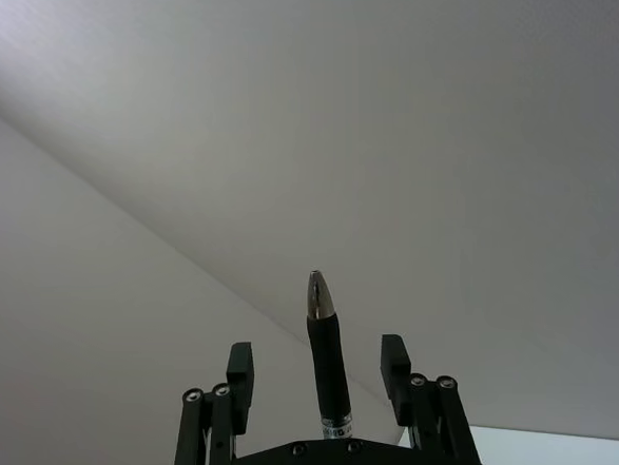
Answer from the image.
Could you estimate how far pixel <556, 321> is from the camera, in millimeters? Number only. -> 338
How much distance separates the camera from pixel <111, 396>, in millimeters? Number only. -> 689
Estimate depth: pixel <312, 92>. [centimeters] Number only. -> 30.0
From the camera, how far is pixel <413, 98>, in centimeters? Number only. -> 25.6
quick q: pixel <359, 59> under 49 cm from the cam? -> Yes.
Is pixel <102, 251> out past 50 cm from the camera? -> Yes.
